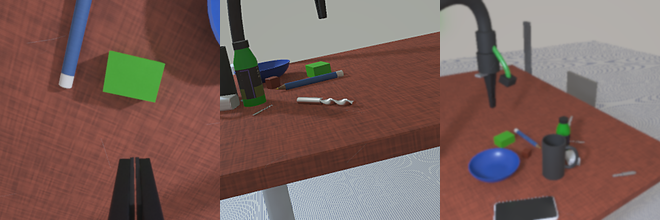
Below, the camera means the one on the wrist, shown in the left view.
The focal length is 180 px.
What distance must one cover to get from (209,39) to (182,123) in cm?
10.1

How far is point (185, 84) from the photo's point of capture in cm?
21.1

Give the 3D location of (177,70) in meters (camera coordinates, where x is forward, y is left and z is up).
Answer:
(0.208, -0.079, 0.046)

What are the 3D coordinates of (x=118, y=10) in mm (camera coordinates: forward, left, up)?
(198, -10, 103)

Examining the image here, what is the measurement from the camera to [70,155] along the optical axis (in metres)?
0.258

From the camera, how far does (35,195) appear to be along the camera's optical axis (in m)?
0.285

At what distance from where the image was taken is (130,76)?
19.0 centimetres

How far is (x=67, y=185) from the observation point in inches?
10.77

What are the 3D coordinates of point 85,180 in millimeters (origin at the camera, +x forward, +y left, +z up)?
(268, 34, -101)

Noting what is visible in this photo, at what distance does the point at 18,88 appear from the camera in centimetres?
23.7

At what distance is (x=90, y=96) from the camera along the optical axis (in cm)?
23.0

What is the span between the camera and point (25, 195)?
11.28 inches

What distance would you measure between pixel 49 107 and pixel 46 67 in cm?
4.7

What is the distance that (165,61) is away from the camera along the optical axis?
0.207m
